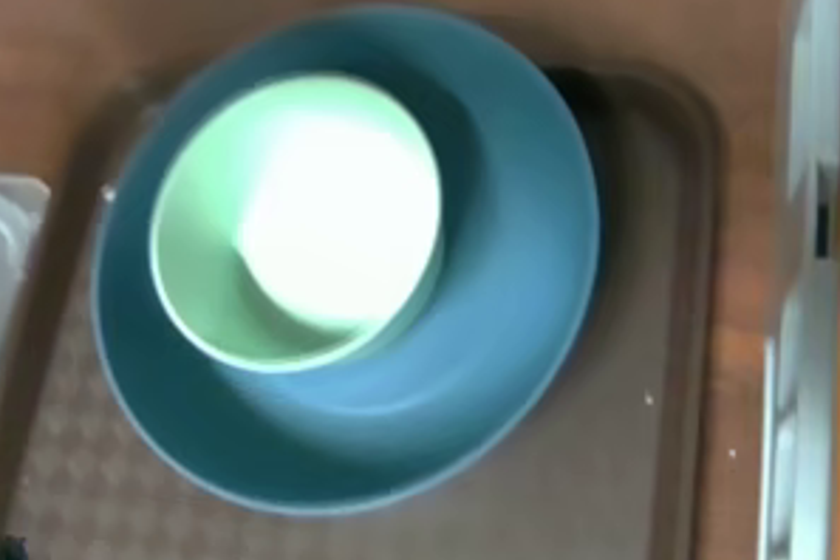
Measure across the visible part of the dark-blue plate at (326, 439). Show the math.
True size ≈ 20.1 cm
Opposite edges: (192, 476), (505, 42)
Size in pixels = √((505 - 192)² + (476 - 42)²) = 535 px
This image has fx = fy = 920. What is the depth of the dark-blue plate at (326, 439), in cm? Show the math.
Depth = focal length · true size / size in pixels = 920 · 20.1 / 535 = 34.6 cm
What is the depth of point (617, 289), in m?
0.364
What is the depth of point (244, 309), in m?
0.384
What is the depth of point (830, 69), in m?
0.269
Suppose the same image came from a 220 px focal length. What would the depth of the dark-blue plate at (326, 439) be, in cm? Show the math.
Depth = focal length · true size / size in pixels = 220 · 20.1 / 535 = 8.3 cm
